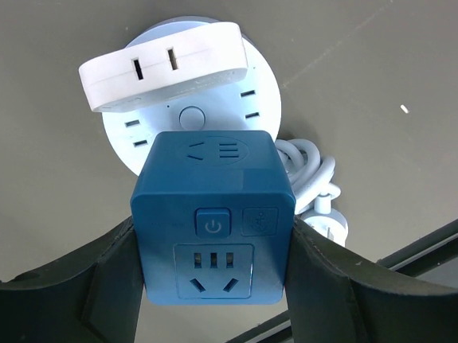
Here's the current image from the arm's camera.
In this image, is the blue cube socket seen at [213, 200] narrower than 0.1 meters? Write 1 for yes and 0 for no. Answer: 1
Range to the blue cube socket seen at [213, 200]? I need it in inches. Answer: 4.2 inches.
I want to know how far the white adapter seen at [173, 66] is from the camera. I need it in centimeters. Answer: 11.0 centimeters.
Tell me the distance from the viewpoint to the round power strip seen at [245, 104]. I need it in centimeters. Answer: 17.1 centimeters.
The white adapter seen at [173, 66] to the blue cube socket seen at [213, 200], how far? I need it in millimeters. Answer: 49 millimeters.
